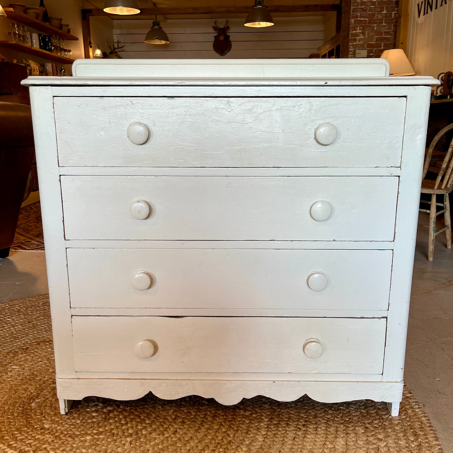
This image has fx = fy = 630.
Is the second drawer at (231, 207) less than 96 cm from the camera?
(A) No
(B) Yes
A

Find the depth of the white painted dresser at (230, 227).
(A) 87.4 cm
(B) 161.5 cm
B

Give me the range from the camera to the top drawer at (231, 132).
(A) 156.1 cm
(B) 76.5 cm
A

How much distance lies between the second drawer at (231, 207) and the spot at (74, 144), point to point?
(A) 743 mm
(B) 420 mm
B

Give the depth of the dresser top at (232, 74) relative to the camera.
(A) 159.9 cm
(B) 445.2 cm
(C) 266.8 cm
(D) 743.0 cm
A

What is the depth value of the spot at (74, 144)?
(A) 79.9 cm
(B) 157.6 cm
B

